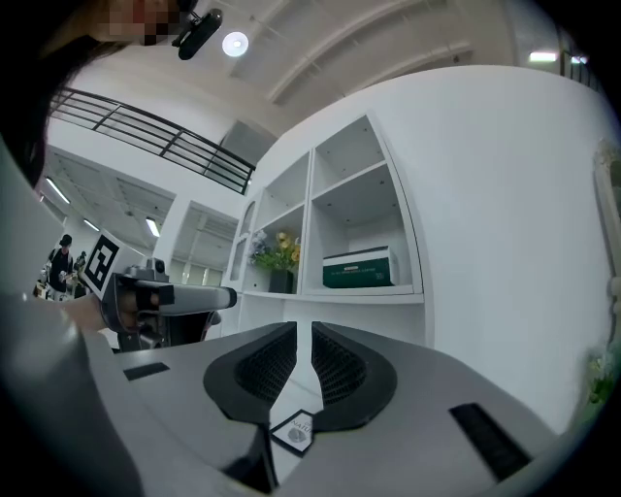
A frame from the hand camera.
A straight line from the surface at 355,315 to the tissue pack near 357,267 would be twelve inches long.
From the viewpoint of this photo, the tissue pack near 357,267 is twelve inches away.
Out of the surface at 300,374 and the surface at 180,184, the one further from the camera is the surface at 180,184.
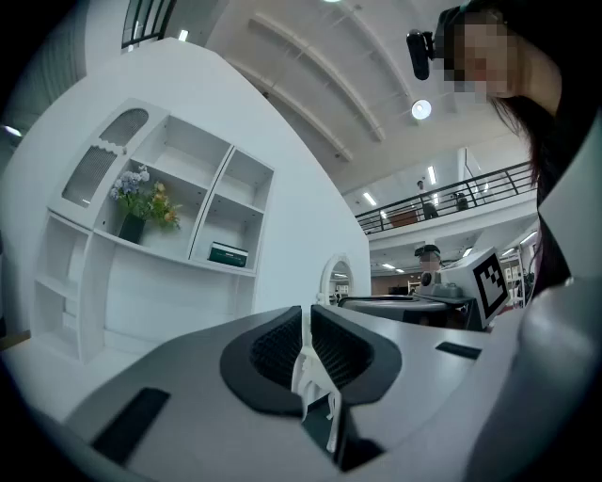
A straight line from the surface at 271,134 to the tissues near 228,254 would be fifty-two inches long.
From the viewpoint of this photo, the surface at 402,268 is two hundred thirty-two inches away.
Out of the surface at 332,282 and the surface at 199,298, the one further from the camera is the surface at 332,282.
